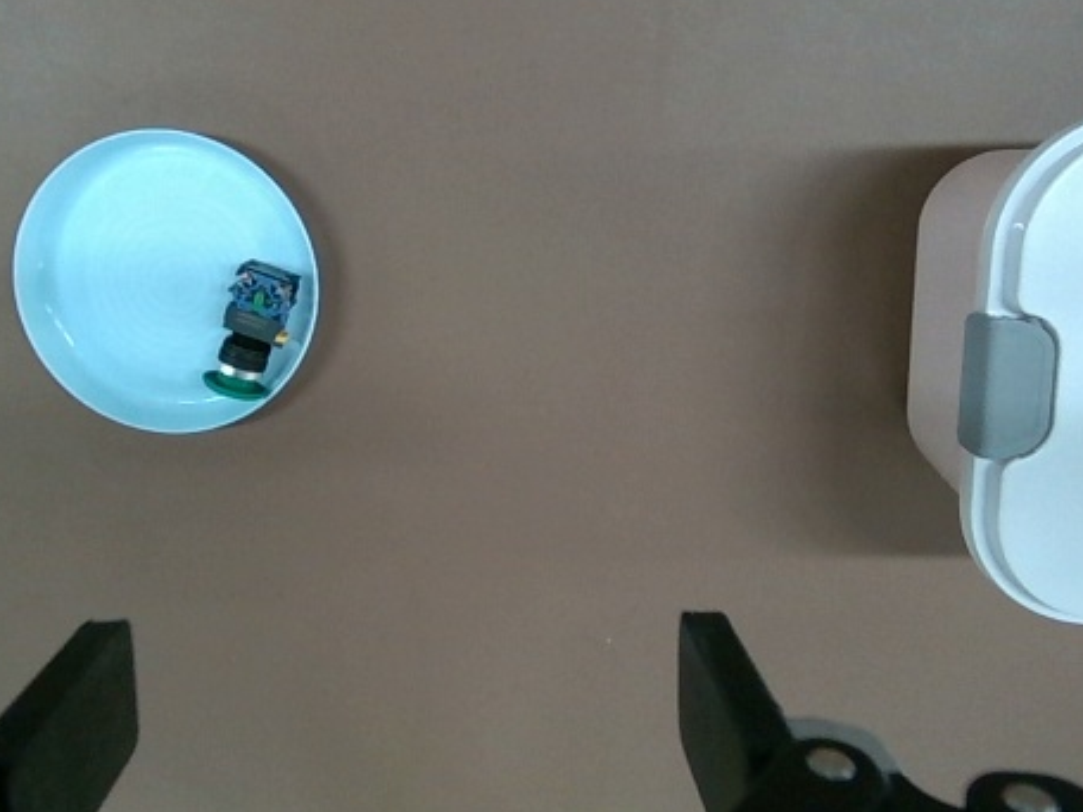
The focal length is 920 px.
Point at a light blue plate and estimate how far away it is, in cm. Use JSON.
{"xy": [138, 231], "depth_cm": 56.0}
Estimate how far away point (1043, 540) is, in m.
0.41
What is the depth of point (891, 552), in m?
0.58
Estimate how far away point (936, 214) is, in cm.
49.5
